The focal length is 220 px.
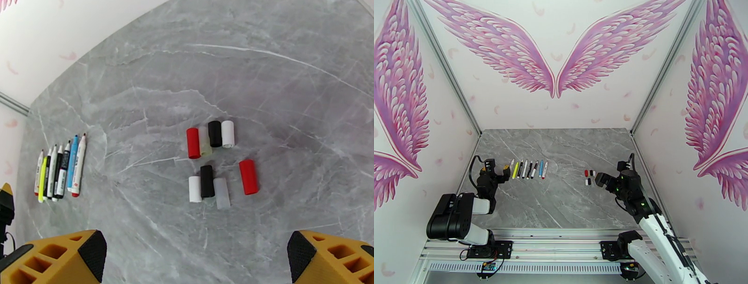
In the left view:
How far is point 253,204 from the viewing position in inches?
9.17

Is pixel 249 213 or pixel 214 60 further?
pixel 214 60

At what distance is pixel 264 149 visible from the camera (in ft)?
0.810

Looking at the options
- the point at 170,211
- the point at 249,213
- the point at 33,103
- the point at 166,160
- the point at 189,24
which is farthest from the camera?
the point at 33,103

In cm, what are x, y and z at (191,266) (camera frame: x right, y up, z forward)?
(0.5, -15.6, 23.9)

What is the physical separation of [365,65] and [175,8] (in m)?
0.412

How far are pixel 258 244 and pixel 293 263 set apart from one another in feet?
0.479

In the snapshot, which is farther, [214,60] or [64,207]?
[64,207]

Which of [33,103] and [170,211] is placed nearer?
[170,211]

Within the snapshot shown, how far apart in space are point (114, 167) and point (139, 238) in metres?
0.128

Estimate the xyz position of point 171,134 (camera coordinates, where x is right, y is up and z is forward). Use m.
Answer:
(-0.023, 0.011, 0.318)

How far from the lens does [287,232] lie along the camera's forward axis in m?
0.203

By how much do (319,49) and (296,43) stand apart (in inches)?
1.45

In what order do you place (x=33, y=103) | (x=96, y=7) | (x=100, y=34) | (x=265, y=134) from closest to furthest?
(x=265, y=134), (x=96, y=7), (x=100, y=34), (x=33, y=103)

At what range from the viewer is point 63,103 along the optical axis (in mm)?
540

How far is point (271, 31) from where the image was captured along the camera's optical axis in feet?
0.962

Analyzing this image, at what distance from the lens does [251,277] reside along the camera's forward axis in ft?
0.663

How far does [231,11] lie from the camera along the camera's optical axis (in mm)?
348

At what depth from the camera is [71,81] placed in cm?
56.1

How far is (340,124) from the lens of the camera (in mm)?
208

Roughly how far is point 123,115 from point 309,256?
36.7 cm

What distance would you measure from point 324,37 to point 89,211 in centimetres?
48.6

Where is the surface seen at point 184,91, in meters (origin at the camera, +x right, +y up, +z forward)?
(-0.005, 0.077, 0.333)
